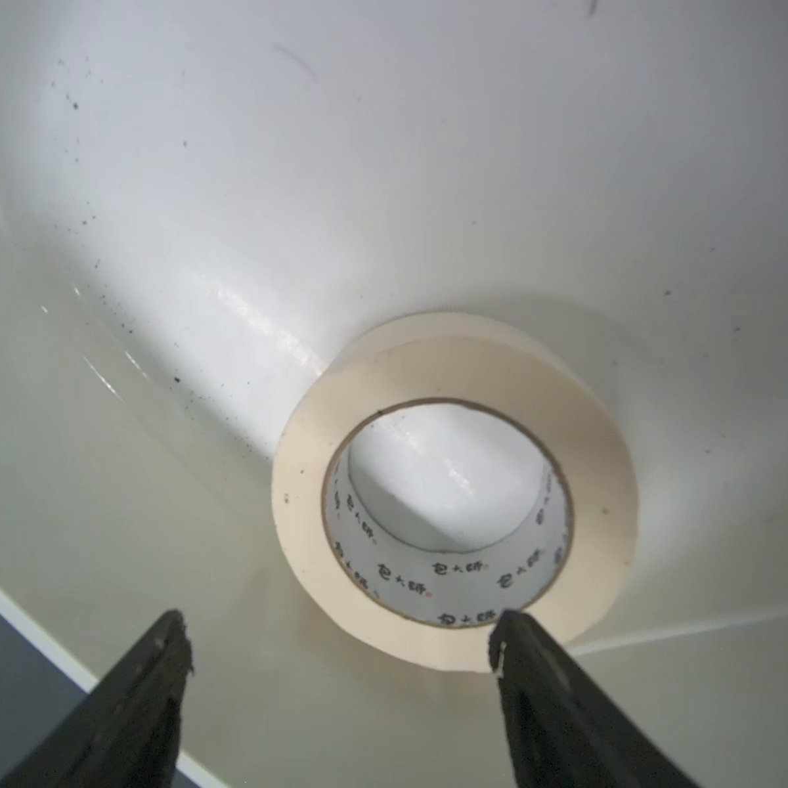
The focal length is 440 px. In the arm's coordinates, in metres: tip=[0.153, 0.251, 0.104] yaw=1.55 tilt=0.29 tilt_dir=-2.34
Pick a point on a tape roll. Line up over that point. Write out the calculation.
Tape roll: pixel (302, 505)
Spot straight below the gripper: (396, 463)
Offset right in the image ~ -0.028 m
Offset up in the image ~ -0.003 m
Image right, in the arm's axes = (cos(yaw), sin(yaw)) = (cos(1.55), sin(1.55)) = (0.021, 1.000)
Image up, in the arm's axes = (-sin(yaw), cos(yaw)) = (-1.000, 0.021)
Move = offset right * image right + offset up * image up = -0.028 * (0.021, 1.000) + (-0.003) * (-1.000, 0.021) = (0.002, -0.028) m
New position = tip + move = (0.153, 0.251) + (0.002, -0.028) = (0.155, 0.223) m
Distance to move = sqrt(0.002**2 + (-0.028)**2) = 0.028 m
Lined up already (within 0.02 m)? 0.028 >= 0.02, so no
